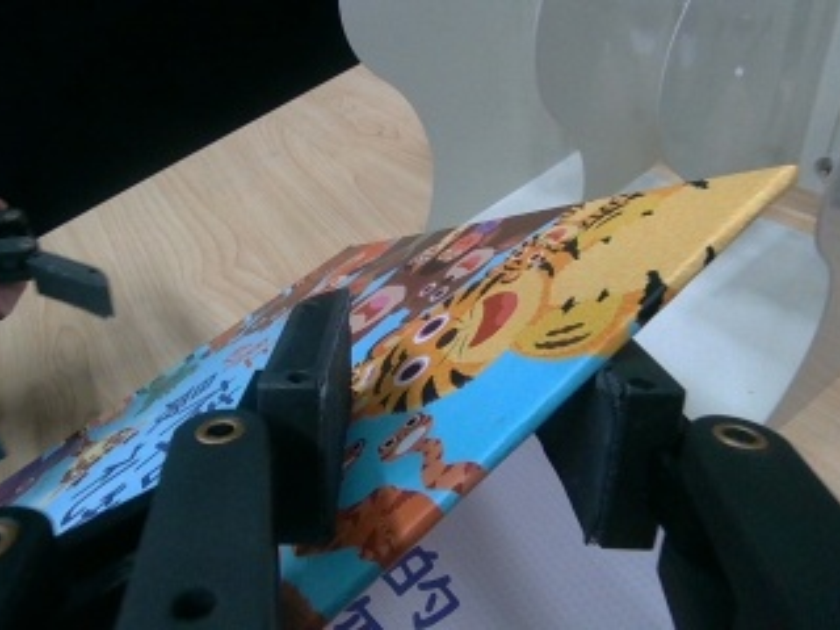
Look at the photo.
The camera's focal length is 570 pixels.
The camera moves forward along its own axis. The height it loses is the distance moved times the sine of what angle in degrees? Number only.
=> 45
